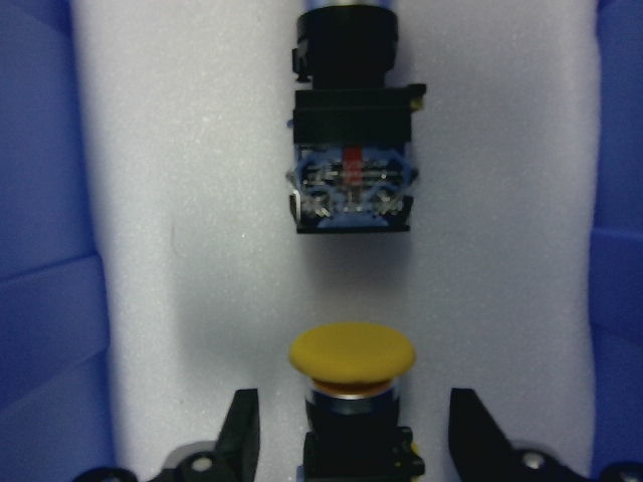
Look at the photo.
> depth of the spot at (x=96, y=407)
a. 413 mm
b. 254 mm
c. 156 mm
c
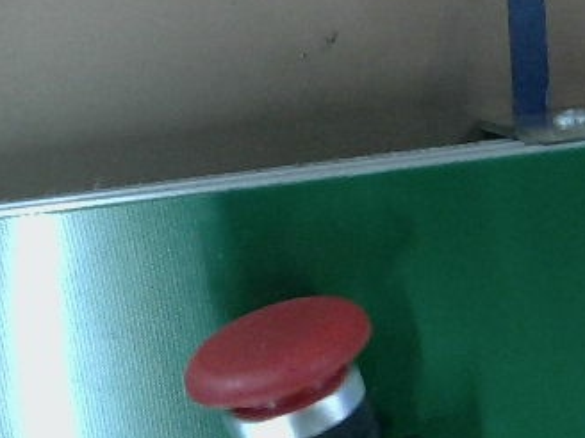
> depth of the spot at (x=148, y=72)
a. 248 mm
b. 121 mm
a
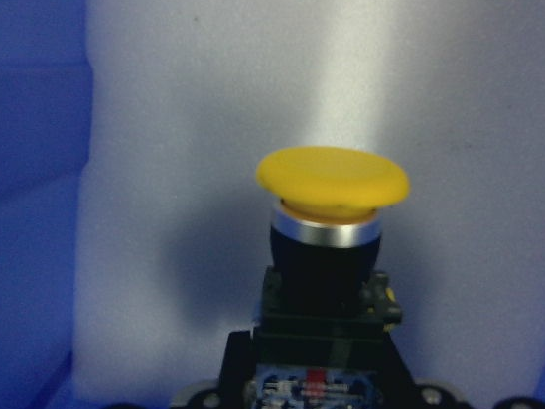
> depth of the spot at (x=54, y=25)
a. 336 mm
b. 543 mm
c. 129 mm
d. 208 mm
c
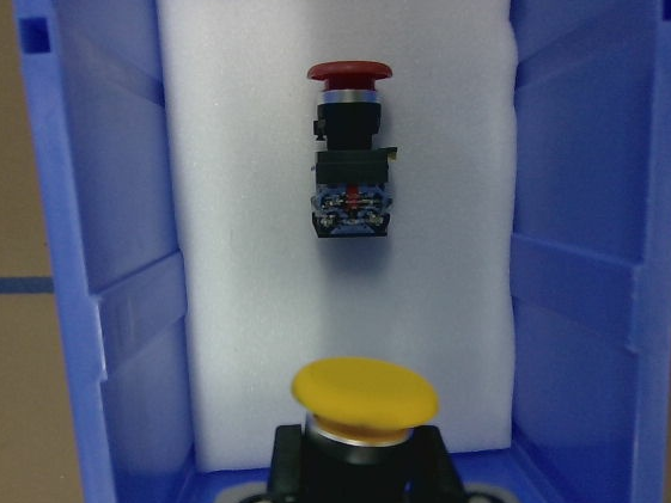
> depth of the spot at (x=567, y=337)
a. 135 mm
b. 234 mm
b
